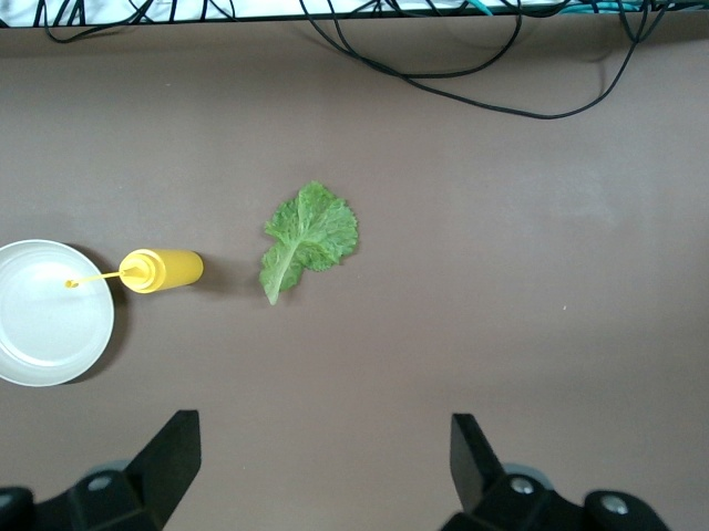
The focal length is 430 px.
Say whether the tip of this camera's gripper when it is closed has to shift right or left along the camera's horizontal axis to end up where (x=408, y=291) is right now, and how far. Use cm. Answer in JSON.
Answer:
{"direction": "right", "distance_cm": 8.3}

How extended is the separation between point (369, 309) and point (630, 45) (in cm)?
53.6

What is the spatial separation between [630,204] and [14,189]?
0.873 m

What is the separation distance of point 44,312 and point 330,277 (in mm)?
398

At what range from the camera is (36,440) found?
0.597 m

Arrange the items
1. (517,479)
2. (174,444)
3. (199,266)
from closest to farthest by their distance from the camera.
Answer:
(517,479) < (174,444) < (199,266)

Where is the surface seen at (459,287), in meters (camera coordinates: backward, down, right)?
(-0.613, 0.028, 0.145)

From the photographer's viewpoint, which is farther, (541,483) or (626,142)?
(626,142)

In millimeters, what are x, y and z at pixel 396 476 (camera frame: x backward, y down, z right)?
(-614, 301, 56)

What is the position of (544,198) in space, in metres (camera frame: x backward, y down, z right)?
(-0.613, -0.099, 0.269)

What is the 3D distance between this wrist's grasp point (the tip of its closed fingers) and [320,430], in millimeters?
480

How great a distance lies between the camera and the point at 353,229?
601 millimetres

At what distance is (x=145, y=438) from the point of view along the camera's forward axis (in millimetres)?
602

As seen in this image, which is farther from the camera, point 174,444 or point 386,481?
point 386,481

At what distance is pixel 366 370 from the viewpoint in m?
0.610

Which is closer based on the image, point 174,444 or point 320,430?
point 174,444

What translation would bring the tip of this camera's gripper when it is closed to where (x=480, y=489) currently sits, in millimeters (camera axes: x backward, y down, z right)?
(50, 0, 44)

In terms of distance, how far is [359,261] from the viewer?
0.608m

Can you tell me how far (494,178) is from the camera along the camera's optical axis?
0.611 m

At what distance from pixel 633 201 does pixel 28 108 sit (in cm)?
86.5

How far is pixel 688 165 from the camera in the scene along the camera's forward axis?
61.8cm

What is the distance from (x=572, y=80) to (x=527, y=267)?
0.908 feet

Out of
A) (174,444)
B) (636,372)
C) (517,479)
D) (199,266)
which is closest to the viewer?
(517,479)

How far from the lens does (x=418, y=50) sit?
1.977ft

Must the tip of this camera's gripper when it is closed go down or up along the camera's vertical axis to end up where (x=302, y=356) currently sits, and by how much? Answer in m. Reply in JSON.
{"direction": "down", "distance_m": 0.067}

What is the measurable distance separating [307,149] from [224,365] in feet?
1.070

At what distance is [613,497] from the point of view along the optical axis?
97 millimetres
